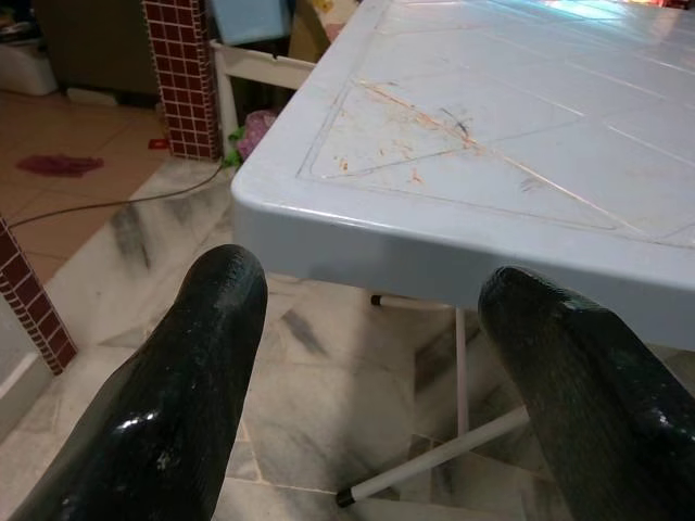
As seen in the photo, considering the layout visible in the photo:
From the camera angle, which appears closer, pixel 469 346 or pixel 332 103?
pixel 332 103

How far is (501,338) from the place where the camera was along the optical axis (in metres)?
0.097

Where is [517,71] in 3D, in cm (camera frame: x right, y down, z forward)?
(15.5, -17.8, 41.0)

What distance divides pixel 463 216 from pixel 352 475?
0.736 metres

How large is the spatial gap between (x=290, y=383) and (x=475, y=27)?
0.733m

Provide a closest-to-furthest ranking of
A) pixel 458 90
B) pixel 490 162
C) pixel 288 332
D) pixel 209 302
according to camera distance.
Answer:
pixel 209 302
pixel 490 162
pixel 458 90
pixel 288 332

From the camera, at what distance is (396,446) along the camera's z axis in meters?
0.857

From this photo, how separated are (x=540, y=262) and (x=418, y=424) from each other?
76.6 centimetres

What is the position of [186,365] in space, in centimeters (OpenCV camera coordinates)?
(-2.4, 1.5, 6.2)

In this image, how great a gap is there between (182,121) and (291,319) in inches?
32.57

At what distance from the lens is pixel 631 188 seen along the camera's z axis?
0.259 m

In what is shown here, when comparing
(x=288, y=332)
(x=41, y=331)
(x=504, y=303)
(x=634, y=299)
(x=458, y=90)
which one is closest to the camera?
(x=504, y=303)

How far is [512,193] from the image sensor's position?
0.239m

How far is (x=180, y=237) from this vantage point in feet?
4.019

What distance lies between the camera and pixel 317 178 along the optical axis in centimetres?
23.0

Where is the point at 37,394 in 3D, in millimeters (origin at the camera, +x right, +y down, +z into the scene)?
(-624, 265, 859)

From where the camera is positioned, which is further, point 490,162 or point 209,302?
point 490,162

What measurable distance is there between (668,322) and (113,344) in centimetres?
102.0

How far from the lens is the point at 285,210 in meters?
0.211

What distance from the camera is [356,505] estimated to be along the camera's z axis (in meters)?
0.786

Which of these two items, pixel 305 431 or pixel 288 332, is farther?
pixel 288 332

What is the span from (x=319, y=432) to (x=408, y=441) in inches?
6.99

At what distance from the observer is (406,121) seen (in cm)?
29.6
